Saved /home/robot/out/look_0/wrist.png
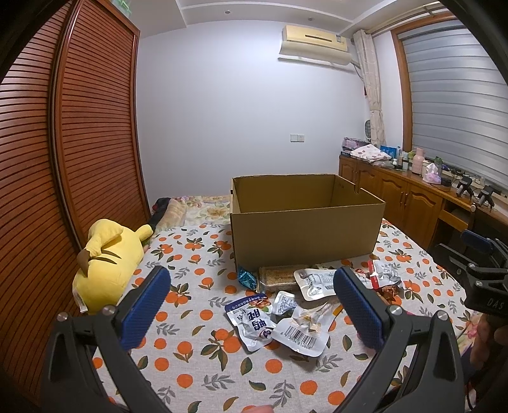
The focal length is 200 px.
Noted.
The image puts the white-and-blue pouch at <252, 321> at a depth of 22.8 centimeters.
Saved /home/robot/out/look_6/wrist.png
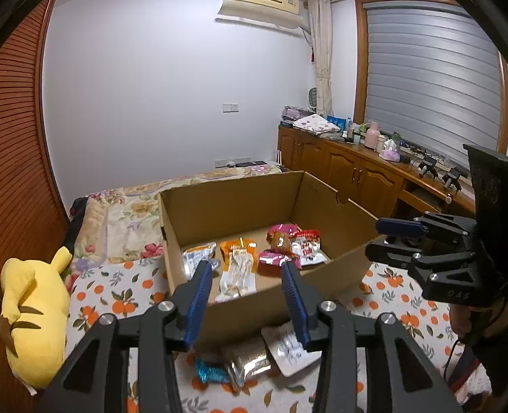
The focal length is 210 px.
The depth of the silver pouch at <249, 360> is 19.5 centimeters.
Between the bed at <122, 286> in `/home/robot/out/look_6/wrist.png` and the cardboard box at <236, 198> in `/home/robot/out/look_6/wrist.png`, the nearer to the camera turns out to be the bed.
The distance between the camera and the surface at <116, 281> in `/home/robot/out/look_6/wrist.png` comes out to 29.2 centimeters.
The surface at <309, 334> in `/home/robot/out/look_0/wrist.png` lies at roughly 19.8 centimeters from the camera.
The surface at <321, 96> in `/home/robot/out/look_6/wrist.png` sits 183.7 centimeters from the camera.
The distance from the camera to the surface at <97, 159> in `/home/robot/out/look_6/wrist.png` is 152.2 centimeters.
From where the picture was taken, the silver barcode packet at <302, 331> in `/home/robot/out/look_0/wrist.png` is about 20.2 centimeters away.
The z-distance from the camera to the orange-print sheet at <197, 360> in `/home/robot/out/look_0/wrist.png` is 18.3 centimeters.
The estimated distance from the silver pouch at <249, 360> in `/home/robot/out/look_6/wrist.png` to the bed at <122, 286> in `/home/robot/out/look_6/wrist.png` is 24.5 centimeters.
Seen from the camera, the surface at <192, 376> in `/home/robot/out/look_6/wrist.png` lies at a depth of 18.0 centimeters.
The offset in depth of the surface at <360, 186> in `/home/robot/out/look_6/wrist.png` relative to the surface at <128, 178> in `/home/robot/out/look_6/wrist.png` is -33.6 centimeters.
